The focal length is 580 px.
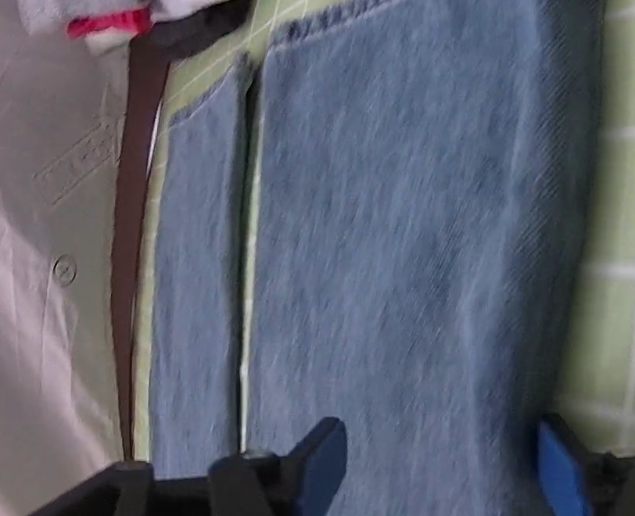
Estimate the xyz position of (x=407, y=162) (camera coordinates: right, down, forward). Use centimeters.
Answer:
(3.2, -3.5, 20.9)

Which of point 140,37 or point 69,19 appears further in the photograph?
point 140,37

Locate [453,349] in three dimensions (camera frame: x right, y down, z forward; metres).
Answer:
(0.042, 0.029, 0.177)

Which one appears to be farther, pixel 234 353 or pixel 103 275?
pixel 103 275

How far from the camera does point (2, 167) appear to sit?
545mm

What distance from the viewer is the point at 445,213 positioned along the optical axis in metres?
0.19

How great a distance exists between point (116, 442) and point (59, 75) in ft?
1.37

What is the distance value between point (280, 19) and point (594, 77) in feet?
0.88

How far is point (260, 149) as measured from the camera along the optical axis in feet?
1.09

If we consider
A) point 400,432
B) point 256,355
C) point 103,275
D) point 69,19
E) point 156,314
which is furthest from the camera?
point 103,275

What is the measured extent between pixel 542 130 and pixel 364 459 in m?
0.14

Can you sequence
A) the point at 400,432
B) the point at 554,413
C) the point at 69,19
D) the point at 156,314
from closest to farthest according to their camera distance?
1. the point at 554,413
2. the point at 400,432
3. the point at 69,19
4. the point at 156,314

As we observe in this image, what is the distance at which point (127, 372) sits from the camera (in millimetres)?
654

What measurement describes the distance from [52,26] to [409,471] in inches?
18.72

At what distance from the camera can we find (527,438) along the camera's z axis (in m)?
0.14

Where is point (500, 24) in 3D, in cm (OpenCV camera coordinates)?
(5.6, -7.6, 16.8)

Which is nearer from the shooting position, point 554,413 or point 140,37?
point 554,413

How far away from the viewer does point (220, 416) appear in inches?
13.77

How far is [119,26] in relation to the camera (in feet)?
1.37

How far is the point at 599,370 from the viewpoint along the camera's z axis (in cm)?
13.4

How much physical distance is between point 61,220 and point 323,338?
44.3 cm

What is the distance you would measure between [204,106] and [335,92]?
0.22 metres

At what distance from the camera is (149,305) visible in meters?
0.60
